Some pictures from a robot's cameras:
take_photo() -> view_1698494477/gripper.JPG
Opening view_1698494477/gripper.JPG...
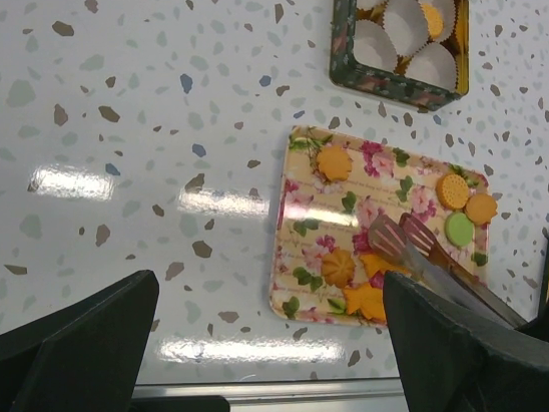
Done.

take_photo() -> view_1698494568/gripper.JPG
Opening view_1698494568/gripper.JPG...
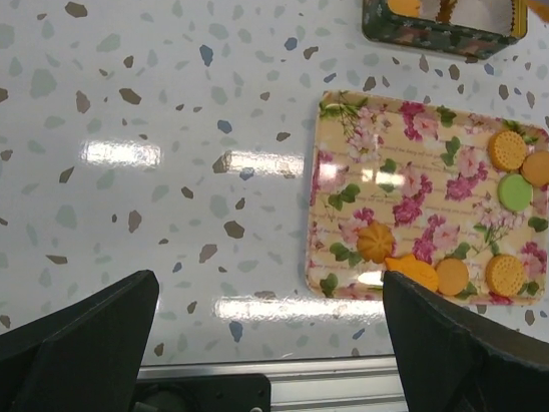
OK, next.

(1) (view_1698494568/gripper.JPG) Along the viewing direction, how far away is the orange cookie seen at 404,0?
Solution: 416 mm
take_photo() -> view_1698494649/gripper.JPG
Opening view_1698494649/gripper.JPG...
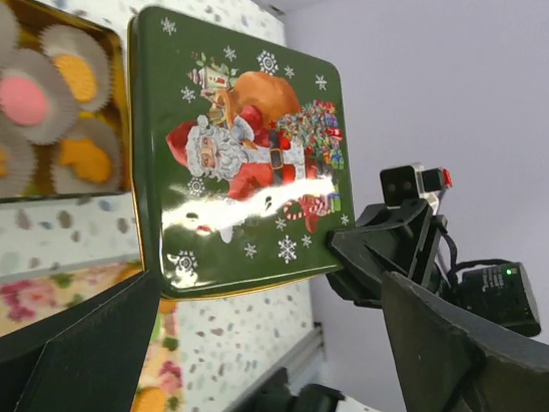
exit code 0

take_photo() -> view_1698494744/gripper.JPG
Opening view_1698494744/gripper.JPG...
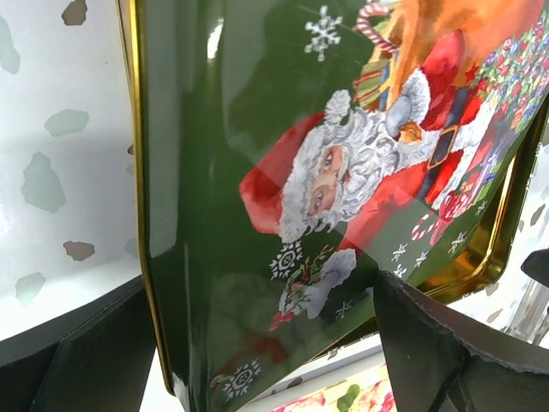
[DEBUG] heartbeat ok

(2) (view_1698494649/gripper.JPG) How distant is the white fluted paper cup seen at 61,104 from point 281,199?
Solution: 265 mm
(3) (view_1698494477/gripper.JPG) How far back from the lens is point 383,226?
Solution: 447 mm
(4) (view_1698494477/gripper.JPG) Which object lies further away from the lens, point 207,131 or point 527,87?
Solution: point 527,87
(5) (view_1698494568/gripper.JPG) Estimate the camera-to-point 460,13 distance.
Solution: 428 mm
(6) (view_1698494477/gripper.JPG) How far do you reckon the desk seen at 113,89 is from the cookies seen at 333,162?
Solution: 241 mm
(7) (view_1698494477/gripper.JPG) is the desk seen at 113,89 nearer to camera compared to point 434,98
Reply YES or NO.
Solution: YES
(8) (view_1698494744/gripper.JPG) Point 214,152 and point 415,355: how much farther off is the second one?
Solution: 29 mm
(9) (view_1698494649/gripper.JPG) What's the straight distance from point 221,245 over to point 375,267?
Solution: 139 mm
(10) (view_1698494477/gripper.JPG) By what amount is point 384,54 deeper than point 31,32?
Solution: 99 mm
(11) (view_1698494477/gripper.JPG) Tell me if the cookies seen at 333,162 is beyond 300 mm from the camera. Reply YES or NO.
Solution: YES
